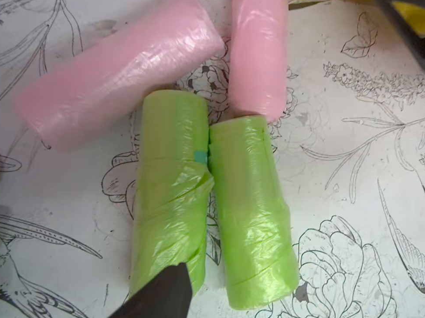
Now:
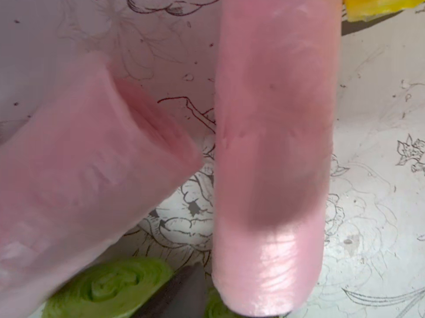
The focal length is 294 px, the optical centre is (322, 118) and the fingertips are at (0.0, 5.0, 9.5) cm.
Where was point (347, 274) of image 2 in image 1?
[302, 136]
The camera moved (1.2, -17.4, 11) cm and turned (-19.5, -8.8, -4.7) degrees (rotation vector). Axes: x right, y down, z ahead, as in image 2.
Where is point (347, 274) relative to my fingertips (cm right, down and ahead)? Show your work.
In image 1: (302, 136)
Lens distortion: small
Corrected for the turn = (302, 136) rotated by (19.5, 8.8, 4.7) degrees = (351, 34)
Shift in y = 34 - 274 = -240 px
Pixels from centre = 34 - 118 = -84 px
Depth = (focal length · move down - pixels from centre · move ahead) / shift = (294 · (-17.4) - (-84) · 11) / (-240) = (-5115.6 - (-924)) / (-240) = -4191.6 / (-240) = 17.5 cm
Right of the camera ≈ 1.5 cm
Down from the camera ≈ 8.7 cm
From the fingertips = (right, down, depth) - fingertips = (1.5, 8.7, 17.5) - (0.0, 5.0, 9.5) = (1.5, 3.7, 8.0) cm
Between the fingers? no
